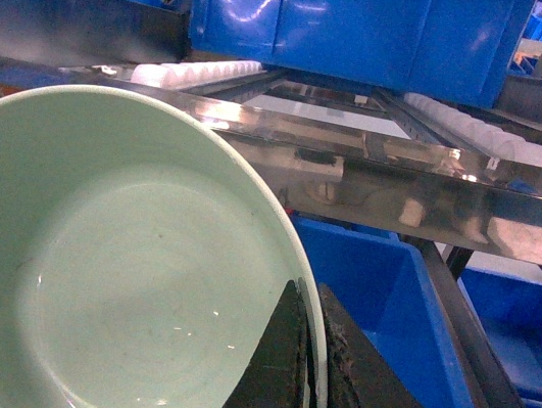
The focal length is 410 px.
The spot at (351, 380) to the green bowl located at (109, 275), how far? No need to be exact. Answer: The spot at (351, 380) and the green bowl located at (109, 275) sit about 0.09 m from each other.
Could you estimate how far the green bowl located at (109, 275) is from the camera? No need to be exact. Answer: The camera sees the green bowl located at (109, 275) at a depth of 0.13 m.
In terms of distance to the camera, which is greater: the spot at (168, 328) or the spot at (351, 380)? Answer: Of the spot at (168, 328) and the spot at (351, 380), the one farther from the camera is the spot at (168, 328).
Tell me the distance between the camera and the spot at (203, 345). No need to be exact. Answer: Looking through the camera, the spot at (203, 345) is about 0.12 m away.
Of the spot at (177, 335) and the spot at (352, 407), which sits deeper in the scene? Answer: Between the spot at (177, 335) and the spot at (352, 407), the object deeper in the scene is the spot at (177, 335).
